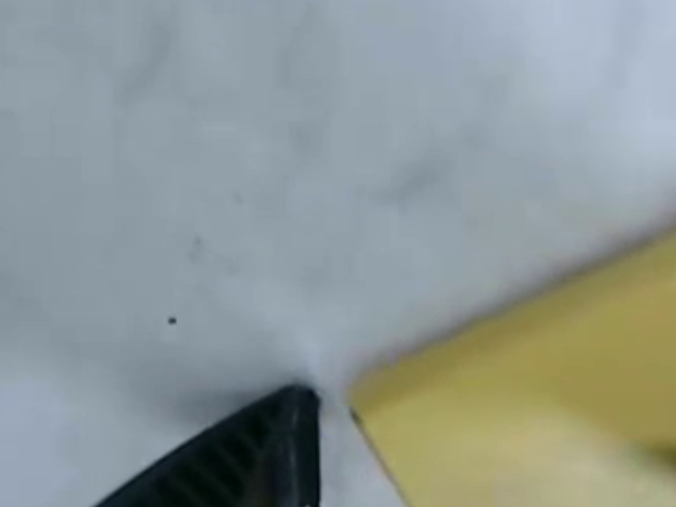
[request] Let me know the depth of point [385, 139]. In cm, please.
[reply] 12.2 cm
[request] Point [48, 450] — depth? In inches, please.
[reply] 5.6 in
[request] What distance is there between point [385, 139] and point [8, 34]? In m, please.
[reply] 0.051 m
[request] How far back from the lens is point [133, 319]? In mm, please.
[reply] 132 mm
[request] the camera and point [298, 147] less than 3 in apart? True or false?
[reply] False
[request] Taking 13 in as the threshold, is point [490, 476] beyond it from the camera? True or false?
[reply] False
